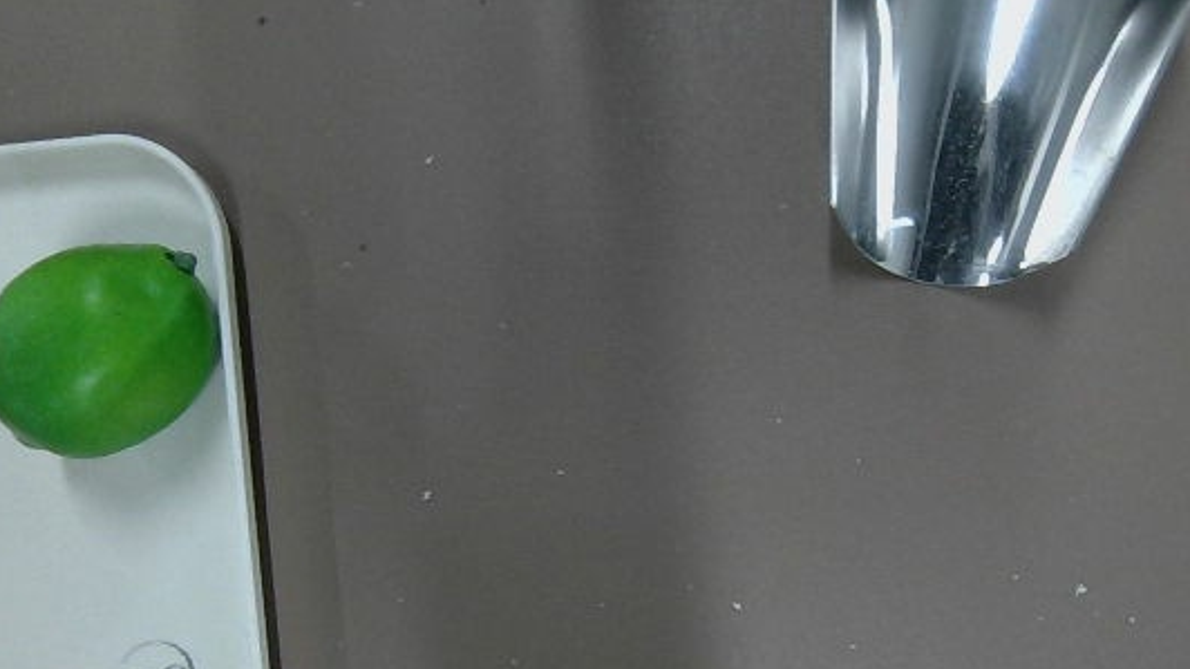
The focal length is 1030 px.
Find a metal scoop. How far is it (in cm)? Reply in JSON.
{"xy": [998, 63], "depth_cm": 27.9}
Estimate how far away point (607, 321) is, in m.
0.32
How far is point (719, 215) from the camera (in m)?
0.32
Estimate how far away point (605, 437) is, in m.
0.32
